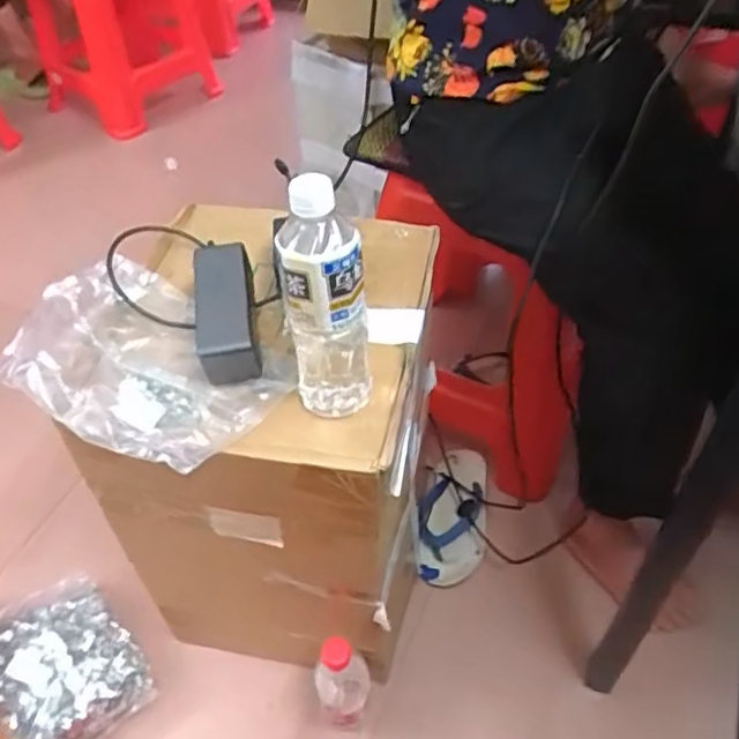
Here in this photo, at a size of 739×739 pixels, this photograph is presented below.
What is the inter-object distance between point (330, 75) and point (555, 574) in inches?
32.88

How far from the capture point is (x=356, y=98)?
1113 millimetres

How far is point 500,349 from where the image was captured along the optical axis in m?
1.235

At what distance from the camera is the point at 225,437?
58.0 centimetres

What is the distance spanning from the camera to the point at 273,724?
876 mm

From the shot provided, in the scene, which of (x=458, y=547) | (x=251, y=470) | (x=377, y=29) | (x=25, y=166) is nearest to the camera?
(x=251, y=470)

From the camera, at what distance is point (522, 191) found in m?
0.803

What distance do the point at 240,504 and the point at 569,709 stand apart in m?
0.545

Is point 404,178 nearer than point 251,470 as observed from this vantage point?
No

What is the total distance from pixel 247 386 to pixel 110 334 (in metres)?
0.155

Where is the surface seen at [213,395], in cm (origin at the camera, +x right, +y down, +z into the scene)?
(-13.9, 2.3, 61.5)

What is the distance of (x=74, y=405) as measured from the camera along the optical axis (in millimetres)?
596

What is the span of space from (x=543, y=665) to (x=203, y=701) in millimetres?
445

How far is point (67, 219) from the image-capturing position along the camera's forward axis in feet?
6.158

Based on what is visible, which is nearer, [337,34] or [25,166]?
[337,34]

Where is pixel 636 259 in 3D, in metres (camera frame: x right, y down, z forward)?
(0.262, -0.108, 0.680)

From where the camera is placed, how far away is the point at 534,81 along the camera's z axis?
73.3cm

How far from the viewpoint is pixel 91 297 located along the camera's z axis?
69.5 cm

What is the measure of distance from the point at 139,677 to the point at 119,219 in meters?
1.352

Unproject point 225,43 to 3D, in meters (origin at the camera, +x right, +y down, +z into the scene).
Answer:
(-0.387, -0.878, 1.866)

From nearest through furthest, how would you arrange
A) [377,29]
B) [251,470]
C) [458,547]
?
[251,470]
[377,29]
[458,547]

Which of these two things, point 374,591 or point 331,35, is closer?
point 374,591

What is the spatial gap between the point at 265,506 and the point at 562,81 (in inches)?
20.96
